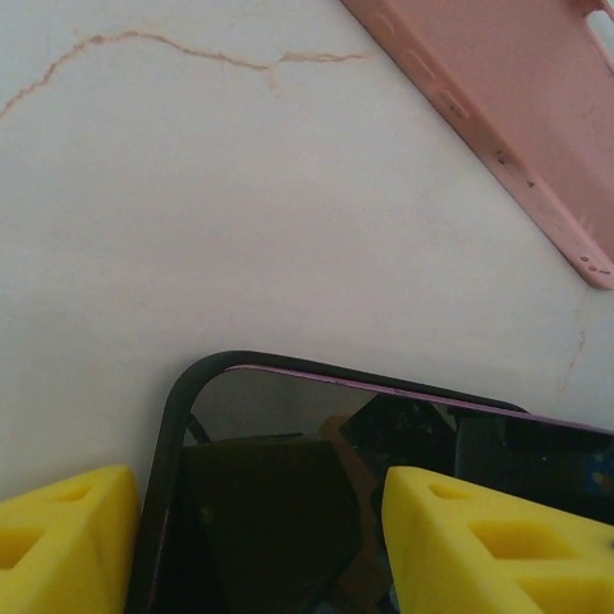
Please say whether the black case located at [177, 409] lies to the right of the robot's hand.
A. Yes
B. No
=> B
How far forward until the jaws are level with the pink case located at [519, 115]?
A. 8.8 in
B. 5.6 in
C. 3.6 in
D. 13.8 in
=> C
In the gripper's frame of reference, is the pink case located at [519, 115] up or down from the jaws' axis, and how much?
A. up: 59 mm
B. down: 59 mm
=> A
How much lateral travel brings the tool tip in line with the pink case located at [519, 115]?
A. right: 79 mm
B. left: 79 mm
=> A
